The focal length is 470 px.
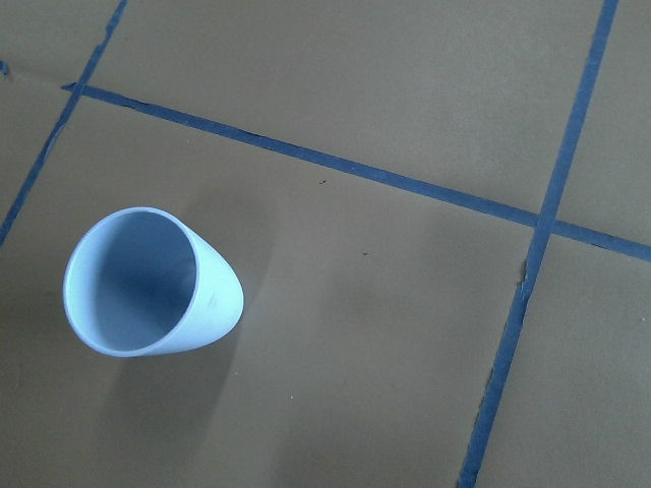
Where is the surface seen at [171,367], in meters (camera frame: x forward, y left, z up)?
(0.338, 0.111, -0.090)

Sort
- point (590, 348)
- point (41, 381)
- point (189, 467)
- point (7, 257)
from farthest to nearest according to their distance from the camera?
point (7, 257)
point (41, 381)
point (189, 467)
point (590, 348)

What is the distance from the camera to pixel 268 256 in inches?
13.66

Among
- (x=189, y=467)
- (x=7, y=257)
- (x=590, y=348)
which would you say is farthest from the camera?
(x=7, y=257)

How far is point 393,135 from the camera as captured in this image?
0.355 m

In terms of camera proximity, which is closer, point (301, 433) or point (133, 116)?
point (301, 433)

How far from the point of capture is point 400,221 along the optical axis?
338mm

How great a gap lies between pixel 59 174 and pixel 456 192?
0.323 metres

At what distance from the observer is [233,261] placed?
350 mm

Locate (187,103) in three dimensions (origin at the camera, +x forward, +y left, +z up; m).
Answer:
(0.392, 0.116, 0.116)

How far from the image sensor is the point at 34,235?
384 mm

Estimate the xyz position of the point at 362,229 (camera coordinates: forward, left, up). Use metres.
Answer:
(0.341, -0.026, 0.010)

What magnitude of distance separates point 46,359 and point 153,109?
21.5 centimetres

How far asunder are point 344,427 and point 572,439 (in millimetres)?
140

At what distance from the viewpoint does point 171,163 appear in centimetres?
38.0

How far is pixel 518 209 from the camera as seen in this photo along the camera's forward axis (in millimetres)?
326

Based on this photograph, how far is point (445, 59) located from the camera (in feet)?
1.194

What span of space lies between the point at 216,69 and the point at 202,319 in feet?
0.768

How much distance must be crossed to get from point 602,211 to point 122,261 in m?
0.313

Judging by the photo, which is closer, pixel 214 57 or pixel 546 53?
pixel 546 53

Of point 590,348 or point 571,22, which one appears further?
point 571,22

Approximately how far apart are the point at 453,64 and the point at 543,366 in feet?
0.750

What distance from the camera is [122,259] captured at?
28.4 cm
